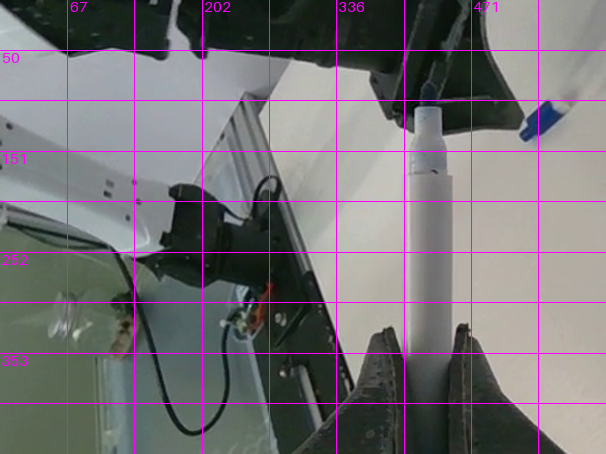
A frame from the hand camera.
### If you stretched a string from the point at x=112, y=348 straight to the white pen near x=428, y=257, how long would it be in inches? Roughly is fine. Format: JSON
{"value_in": 41}

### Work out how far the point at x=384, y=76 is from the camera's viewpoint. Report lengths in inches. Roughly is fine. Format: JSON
{"value_in": 16}

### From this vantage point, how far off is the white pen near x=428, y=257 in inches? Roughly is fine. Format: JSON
{"value_in": 5}

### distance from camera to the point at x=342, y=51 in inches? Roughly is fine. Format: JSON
{"value_in": 15}

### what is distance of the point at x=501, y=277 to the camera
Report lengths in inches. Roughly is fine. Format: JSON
{"value_in": 18}

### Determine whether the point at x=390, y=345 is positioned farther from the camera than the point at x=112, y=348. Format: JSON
{"value": false}

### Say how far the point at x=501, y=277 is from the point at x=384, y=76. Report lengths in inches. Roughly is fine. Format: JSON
{"value_in": 7}

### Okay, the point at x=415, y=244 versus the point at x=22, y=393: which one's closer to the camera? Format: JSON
{"value": "point at x=415, y=244"}

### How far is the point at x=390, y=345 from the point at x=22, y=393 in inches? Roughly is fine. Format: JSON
{"value_in": 71}

